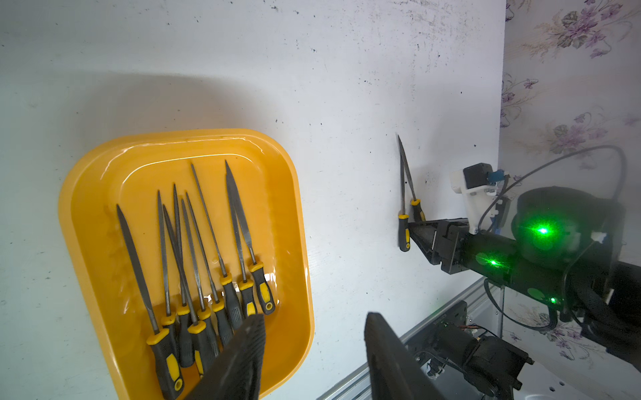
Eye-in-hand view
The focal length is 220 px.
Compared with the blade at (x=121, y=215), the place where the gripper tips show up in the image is lower.
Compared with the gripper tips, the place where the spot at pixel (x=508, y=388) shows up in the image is lower.
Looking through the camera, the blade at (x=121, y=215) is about 20.1 cm away.
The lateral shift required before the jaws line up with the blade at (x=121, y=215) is 17.5 cm left.
